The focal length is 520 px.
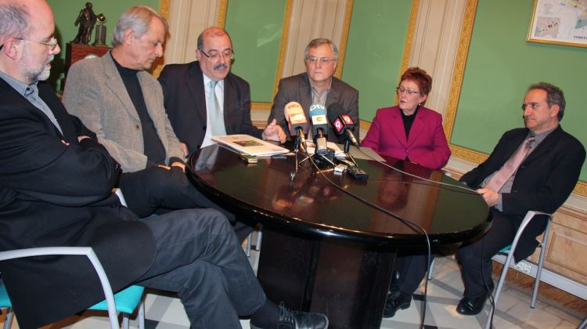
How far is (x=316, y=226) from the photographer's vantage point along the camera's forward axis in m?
1.74

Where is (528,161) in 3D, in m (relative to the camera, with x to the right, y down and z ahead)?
(1.43, -0.02, 3.14)

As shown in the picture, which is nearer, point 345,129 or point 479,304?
point 345,129

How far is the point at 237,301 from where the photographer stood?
6.67ft

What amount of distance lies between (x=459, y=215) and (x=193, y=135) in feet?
6.05

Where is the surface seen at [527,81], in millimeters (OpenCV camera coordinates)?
(1672, -589, 3676)

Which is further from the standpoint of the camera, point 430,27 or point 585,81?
point 430,27

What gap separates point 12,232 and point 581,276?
3.40m

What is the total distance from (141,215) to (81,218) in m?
0.75

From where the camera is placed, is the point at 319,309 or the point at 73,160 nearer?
the point at 73,160

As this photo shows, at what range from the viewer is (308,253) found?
7.97 feet

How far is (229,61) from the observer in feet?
11.2

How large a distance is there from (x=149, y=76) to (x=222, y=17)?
4.89 ft

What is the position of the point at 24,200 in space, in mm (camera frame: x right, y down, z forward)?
(-859, 116, 1646)

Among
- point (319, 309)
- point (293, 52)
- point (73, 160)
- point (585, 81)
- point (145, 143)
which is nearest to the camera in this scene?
point (73, 160)

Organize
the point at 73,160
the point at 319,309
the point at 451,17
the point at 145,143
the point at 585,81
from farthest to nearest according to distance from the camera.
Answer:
the point at 451,17 > the point at 585,81 > the point at 145,143 > the point at 319,309 > the point at 73,160

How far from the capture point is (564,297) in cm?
350

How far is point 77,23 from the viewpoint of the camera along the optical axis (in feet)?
11.2

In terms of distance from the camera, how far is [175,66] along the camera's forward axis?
3.36 metres

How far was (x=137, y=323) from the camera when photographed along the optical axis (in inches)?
101

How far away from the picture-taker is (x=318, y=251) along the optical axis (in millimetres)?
2293

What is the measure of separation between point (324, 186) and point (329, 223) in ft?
1.47

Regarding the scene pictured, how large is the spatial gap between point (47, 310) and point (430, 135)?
269 cm
